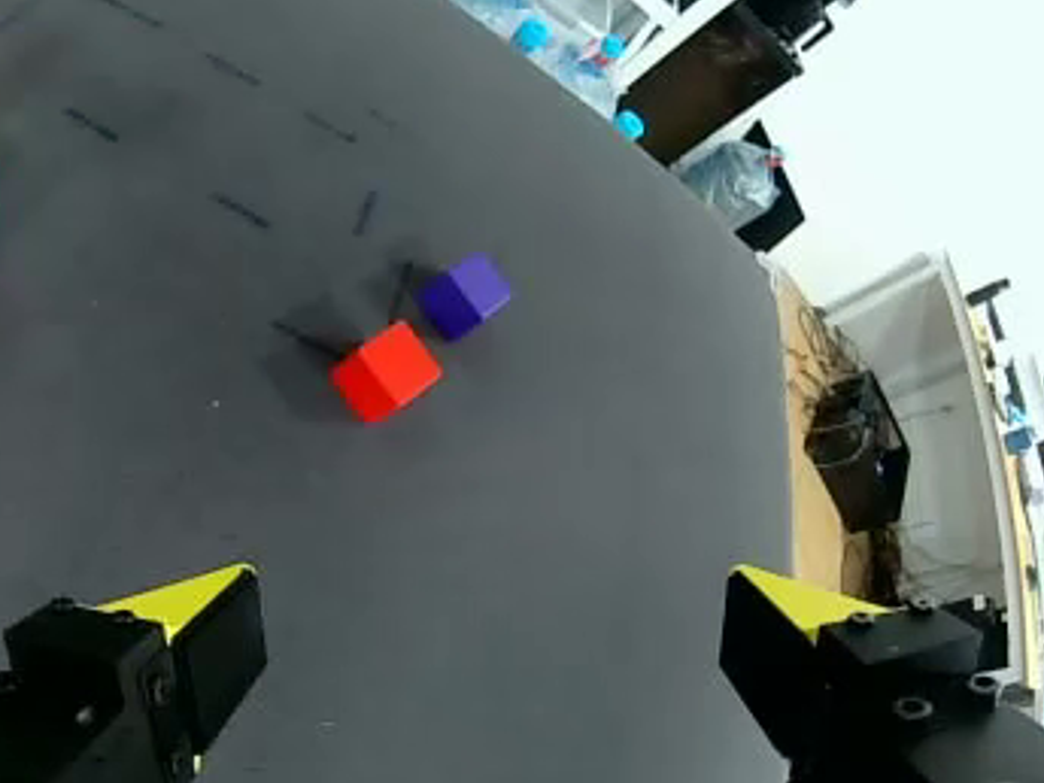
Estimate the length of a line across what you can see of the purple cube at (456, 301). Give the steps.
Physical span ≈ 4.2 cm
Opposite edges: (430, 321), (496, 272)
Apparent span = √((496 − 430)² + (321 − 272)²) = 82 px
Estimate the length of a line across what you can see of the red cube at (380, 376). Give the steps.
Physical span ≈ 4.1 cm
Opposite edges: (348, 399), (426, 346)
Apparent span = √((426 − 348)² + (399 − 346)²) = 94 px
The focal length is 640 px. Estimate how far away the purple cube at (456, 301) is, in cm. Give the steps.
Depth = focal length × physical span ÷ apparent span = 640 × 4.2 ÷ 82 = 32.8 cm
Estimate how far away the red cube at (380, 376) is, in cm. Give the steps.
Depth = focal length × physical span ÷ apparent span = 640 × 4.1 ÷ 94 = 27.9 cm
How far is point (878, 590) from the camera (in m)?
2.180
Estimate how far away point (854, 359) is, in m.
2.783
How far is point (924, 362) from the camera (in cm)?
266.3
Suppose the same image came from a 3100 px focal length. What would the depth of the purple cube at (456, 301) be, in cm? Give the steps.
Depth = focal length × physical span ÷ apparent span = 3100 × 4.2 ÷ 82 = 158.8 cm
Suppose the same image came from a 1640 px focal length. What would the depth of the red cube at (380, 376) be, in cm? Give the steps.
Depth = focal length × physical span ÷ apparent span = 1640 × 4.1 ÷ 94 = 71.5 cm
